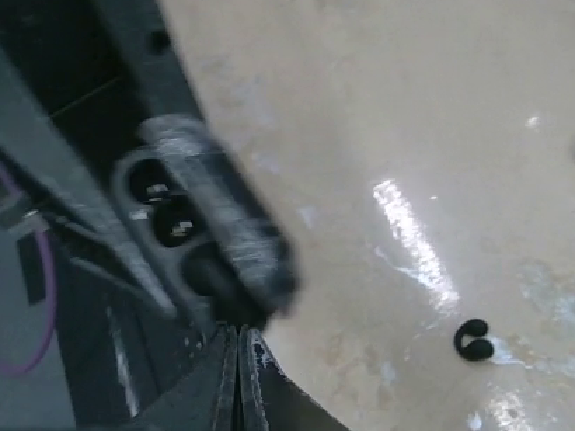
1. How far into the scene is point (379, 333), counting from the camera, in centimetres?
37.2 cm.
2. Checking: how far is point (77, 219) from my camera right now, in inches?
6.9 in.
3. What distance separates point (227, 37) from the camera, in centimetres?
51.6 cm.
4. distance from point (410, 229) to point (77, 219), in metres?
0.273 m.
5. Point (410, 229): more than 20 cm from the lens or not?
Yes.
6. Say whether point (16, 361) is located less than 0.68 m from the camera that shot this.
Yes.
